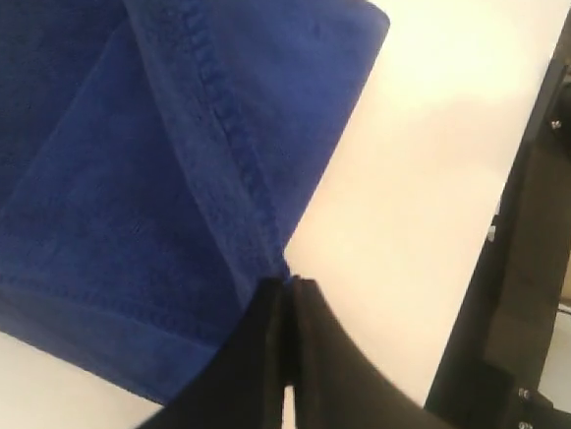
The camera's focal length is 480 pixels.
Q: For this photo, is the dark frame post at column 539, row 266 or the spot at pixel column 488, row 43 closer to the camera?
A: The spot at pixel column 488, row 43
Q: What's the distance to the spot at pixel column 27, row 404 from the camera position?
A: About 23.8 centimetres
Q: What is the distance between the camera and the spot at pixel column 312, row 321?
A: About 9.5 centimetres
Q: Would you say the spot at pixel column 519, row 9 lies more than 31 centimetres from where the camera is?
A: Yes
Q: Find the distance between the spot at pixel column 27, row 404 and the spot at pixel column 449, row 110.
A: About 35.9 centimetres
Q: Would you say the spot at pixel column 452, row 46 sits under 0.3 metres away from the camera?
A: No
